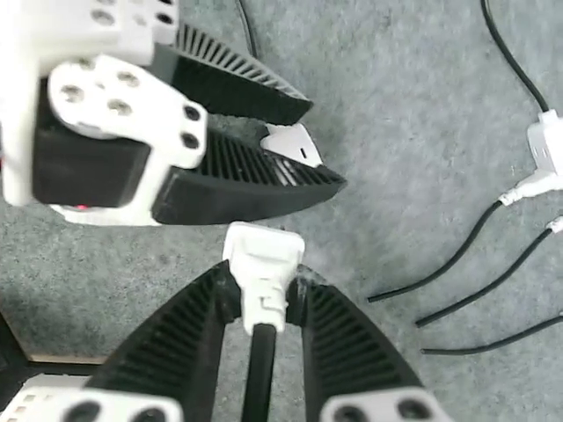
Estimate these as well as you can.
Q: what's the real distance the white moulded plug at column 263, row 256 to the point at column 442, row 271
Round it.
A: about 9 inches
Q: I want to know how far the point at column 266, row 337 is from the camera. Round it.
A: about 4 inches
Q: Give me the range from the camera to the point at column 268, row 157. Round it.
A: about 5 inches
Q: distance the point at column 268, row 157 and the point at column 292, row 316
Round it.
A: about 2 inches
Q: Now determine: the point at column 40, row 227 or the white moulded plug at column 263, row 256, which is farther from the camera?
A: the point at column 40, row 227
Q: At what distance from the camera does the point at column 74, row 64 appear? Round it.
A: about 4 inches
